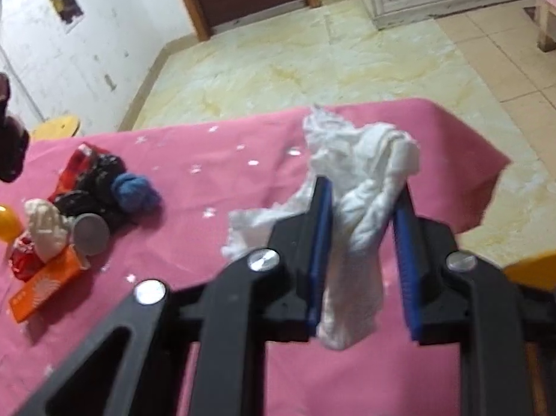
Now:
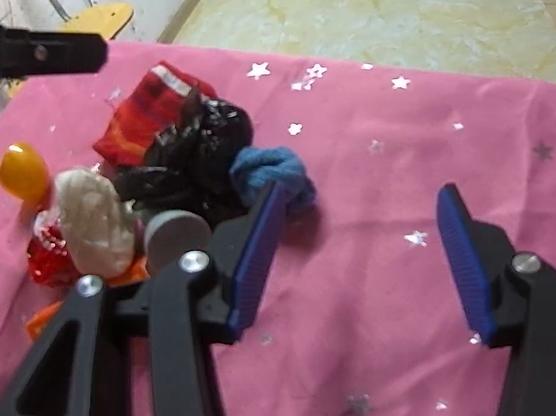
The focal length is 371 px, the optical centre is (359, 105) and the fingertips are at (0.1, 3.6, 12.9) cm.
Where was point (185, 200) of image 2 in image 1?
[92, 208]
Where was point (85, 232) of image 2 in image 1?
[39, 226]
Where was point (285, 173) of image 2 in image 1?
[135, 183]
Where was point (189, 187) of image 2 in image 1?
[94, 201]
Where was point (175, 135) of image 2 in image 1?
[85, 175]
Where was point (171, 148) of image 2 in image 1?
[83, 181]
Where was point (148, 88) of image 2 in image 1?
[75, 159]
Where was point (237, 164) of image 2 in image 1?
[114, 183]
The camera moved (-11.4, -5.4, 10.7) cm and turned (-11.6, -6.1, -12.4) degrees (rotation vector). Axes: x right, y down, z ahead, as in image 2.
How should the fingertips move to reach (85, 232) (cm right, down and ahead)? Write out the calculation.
Same point in image 1: (39, 226)
Lens distortion: noticeable, but triangulation still works here
Corrected for the turn = (39, 226) rotated by (11.6, 6.1, 12.4) degrees = (100, 82)
Disparity in y = 82 - 232 = -150 px
Pixels from centre = 82 - 105 = -23 px
Depth = (focal length * move down - pixels from centre * move ahead) / disparity = (371 * (-5.4) - (-23) * 10.7) / (-150) = (-2003.4 - (-246.1)) / (-150) = -1757.3 / (-150) = 11.7 cm
Right of the camera: about -11.5 cm
Down from the camera: about 5.4 cm
From the fingertips = (right, down, depth) - fingertips = (-11.5, 5.4, 11.7) - (0.1, 3.6, 12.9) = (-11.6, 1.8, -1.2) cm
Between the fingers? no
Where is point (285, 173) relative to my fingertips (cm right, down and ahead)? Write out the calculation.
Same point in image 1: (135, 183)
Lens distortion: noticeable, but triangulation still works here
Corrected for the turn = (135, 183) rotated by (11.6, 6.1, 12.4) degrees = (185, 63)
Disparity in y = 63 - 173 = -110 px
Pixels from centre = 63 - 105 = -42 px
Depth = (focal length * move down - pixels from centre * move ahead) / disparity = (371 * (-5.4) - (-42) * 10.7) / (-110) = (-2003.4 - (-449.4)) / (-110) = -1554 / (-110) = 14.1 cm
Right of the camera = (x - centre x) * depth / focal length = (285 - 359) * 14.1 / 371 = -2.8 cm
Down from the camera = (y - centre y) * depth / focal length = (173 - 105) * 14.1 / 371 = 2.6 cm
From the fingertips = (right, down, depth) - fingertips = (-2.8, 2.6, 14.1) - (0.1, 3.6, 12.9) = (-2.9, -1.0, 1.2) cm
Between the fingers? maybe
